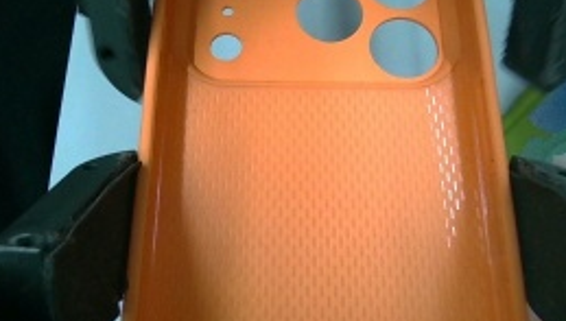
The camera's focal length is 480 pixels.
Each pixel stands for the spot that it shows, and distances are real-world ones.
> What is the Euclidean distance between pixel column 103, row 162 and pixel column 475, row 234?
6.7 cm.
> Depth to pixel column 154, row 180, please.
8.6 cm.
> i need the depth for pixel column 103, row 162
8.0 cm.
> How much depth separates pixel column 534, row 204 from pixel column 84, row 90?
13.1 cm.
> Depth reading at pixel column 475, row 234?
8.7 cm.
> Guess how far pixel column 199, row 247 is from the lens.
8.6 cm.
